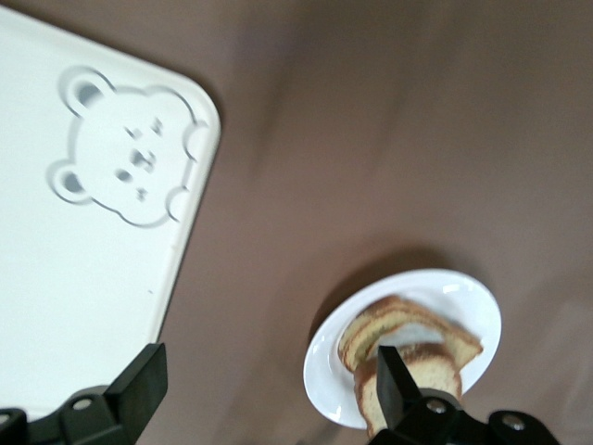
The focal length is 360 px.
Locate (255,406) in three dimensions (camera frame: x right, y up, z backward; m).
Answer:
(-0.052, -0.216, -0.422)

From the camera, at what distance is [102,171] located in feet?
0.918

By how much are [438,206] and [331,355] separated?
0.621 ft

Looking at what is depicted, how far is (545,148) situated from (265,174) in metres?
0.267

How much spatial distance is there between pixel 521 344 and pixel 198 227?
42.2 cm

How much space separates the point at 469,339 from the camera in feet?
1.253

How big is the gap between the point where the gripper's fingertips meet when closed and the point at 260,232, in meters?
0.175

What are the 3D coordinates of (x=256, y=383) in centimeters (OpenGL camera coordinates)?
(-4.9, -18.1, -40.6)

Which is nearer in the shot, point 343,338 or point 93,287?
point 93,287

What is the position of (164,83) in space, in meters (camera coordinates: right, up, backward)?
(-0.098, 0.103, -0.261)

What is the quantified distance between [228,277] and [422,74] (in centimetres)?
24.7

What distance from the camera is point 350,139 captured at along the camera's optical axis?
30.5 centimetres

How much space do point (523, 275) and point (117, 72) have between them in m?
0.445

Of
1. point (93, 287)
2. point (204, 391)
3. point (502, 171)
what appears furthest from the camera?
point (204, 391)

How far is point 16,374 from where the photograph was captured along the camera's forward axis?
0.345m

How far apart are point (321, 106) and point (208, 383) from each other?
31.5 cm

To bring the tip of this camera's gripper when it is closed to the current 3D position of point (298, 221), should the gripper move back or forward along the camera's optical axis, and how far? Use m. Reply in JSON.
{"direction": "forward", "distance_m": 0.166}

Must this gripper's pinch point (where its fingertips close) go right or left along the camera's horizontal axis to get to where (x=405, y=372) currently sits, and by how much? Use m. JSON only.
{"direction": "right", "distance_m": 0.048}

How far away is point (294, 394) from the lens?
0.424 meters

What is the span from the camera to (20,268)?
30.2 cm

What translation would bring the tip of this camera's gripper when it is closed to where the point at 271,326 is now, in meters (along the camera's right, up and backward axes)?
(-0.017, -0.048, -0.212)

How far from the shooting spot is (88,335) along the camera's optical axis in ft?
1.115

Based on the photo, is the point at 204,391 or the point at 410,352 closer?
the point at 410,352

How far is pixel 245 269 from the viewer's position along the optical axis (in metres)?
0.342

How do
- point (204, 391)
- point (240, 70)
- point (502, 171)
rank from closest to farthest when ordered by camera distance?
point (240, 70), point (502, 171), point (204, 391)

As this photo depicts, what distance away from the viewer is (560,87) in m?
0.315
